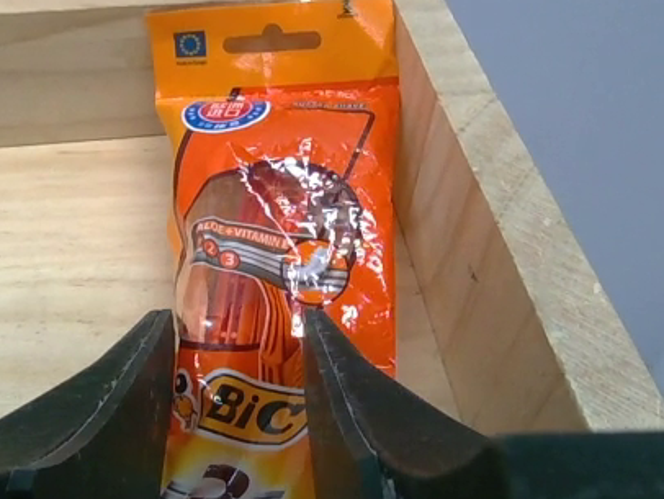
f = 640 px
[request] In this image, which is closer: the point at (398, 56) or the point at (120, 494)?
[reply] I'd say the point at (120, 494).
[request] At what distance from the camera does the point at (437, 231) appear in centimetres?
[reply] It's about 16.7 centimetres away.
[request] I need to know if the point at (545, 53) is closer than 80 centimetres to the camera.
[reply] Yes
